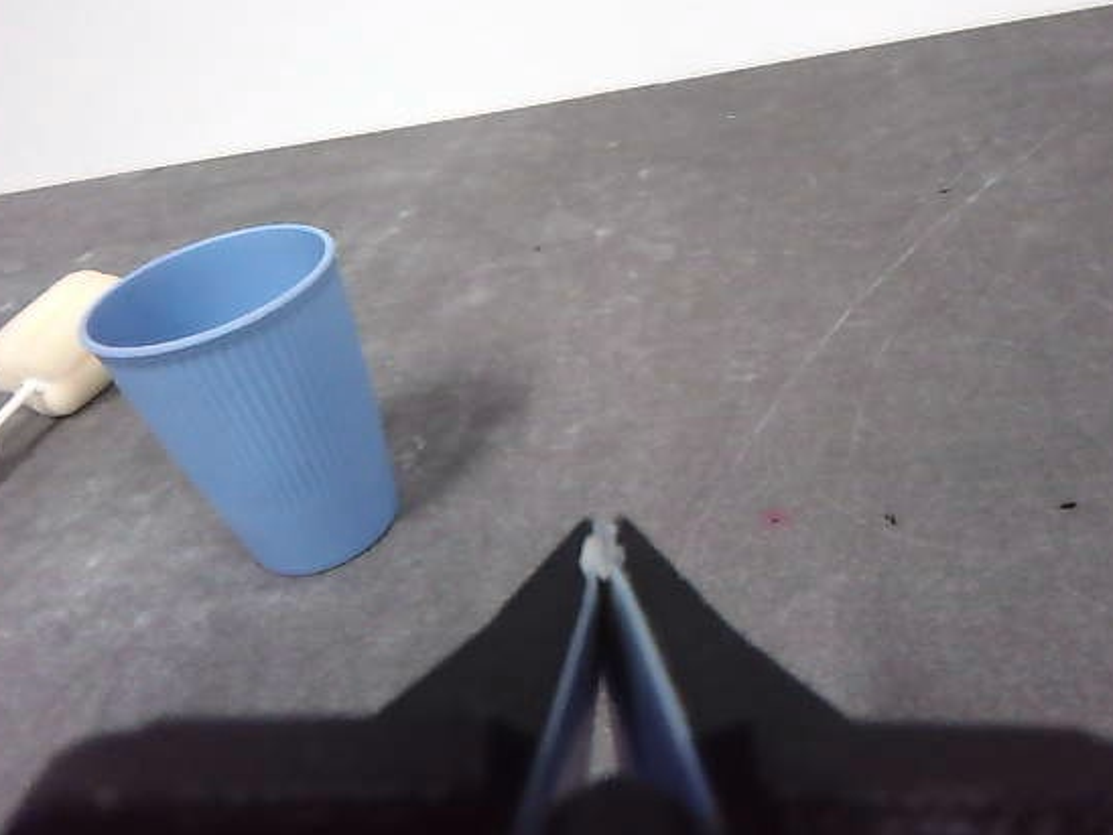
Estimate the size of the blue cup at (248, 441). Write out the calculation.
Real size ≈ 11.9 cm
Opposite edges: (195, 244), (284, 573)
Apparent size = √((284 − 195)² + (573 − 244)²) = 341 px
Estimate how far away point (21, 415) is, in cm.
47.8
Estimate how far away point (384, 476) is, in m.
0.335
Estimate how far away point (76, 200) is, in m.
0.821
